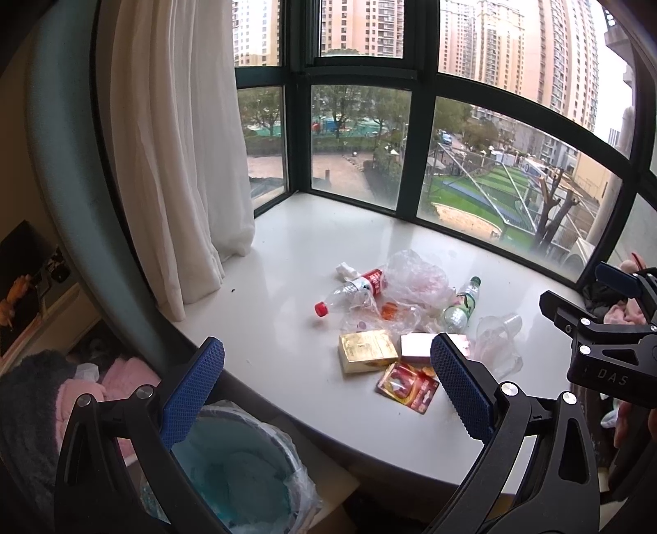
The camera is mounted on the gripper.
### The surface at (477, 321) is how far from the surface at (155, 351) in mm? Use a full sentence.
The distance from the surface at (155, 351) to the surface at (477, 321) is 859 mm.

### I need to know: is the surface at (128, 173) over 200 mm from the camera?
yes

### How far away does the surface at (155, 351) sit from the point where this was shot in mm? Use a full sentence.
Along the camera's viewing axis, the surface at (155, 351) is 541 mm out.

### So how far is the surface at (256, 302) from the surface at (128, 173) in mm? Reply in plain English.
Straight-line distance, the surface at (256, 302) to the surface at (128, 173): 429 mm.

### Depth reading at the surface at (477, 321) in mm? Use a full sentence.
The z-distance from the camera to the surface at (477, 321) is 564 mm.

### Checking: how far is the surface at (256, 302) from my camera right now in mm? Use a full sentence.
Judging by eye, the surface at (256, 302) is 611 mm from the camera.

